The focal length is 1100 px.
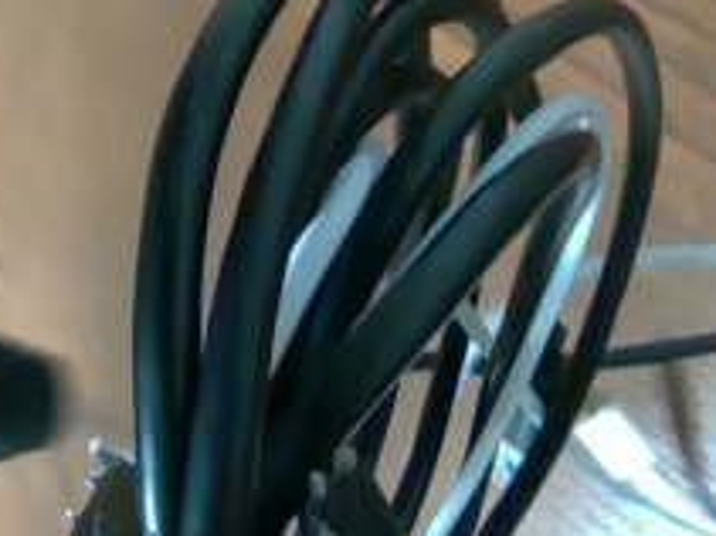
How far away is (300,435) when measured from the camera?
0.09m

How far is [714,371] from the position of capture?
0.29 metres

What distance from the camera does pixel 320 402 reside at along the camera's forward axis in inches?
3.71

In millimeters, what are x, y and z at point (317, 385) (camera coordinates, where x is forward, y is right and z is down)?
(95, -4, 10)

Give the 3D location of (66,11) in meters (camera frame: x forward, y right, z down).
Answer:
(0.501, -0.138, -0.121)

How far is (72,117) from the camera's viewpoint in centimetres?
49.2

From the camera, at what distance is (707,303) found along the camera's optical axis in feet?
0.97

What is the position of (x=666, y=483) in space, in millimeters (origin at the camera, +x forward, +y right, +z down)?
(301, 78, 54)

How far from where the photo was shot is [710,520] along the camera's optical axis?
0.29 metres

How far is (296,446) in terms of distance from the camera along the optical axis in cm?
9.3

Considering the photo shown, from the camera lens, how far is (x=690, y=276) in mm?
298

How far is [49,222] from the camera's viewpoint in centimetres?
50.2
